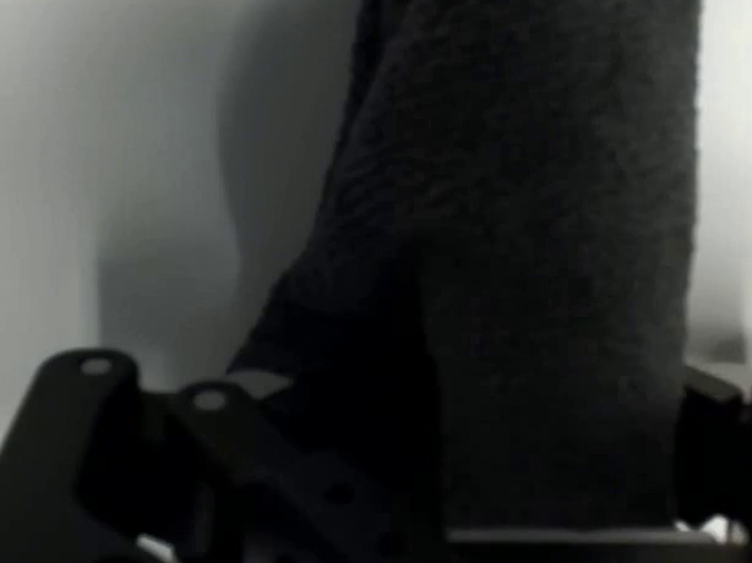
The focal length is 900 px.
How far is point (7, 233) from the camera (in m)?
0.163
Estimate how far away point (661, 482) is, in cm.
12.6
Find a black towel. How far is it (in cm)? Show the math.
Location: (470, 328)
Endpoints: (340, 136), (695, 165)
Apparent span = sqrt((695 - 340)^2 + (165 - 136)^2) = 356 px
Real span: about 5.2 cm
Distance = focal length * real span / apparent span = 900 * 5.2 / 356 = 13.1 cm
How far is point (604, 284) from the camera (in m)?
0.127
